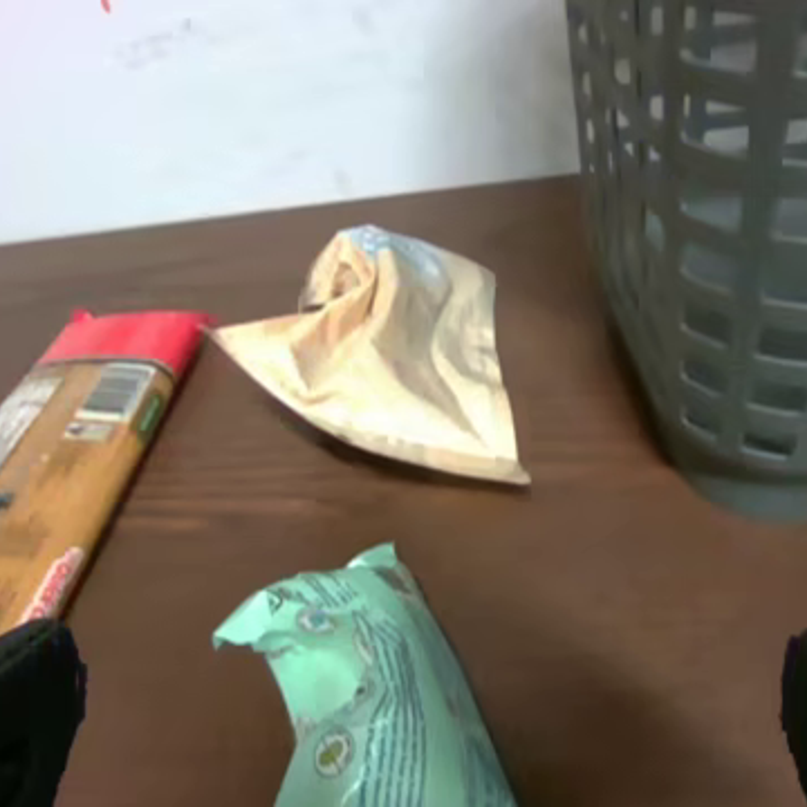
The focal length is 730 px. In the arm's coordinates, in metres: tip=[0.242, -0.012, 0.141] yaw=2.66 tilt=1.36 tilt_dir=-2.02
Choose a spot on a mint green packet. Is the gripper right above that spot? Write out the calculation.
Mint green packet: pixel (391, 736)
Going straight down, the gripper lands: below the picture
Gap right in the picture ≈ -0.021 m
Gap up in the picture ≈ 0.045 m
Picture right, in the arm's axes = (cos(yaw), sin(yaw)) = (cos(2.66), sin(2.66)) = (-0.886, 0.463)
Picture up, in the arm's axes = (-sin(yaw), cos(yaw)) = (-0.463, -0.886)
Move = gap right × picture right + gap up × picture up = -0.021 × (-0.886, 0.463) + 0.045 × (-0.463, -0.886) = (-0.002, -0.050) m
Target = tip + move = (0.242, -0.012) + (-0.002, -0.050) = (0.240, -0.062) m
Distance to move = √((-0.002)² + (-0.050)²) = 0.050 m
Lined up (within 0.02 m)? 0.050 ≥ 0.02, so no
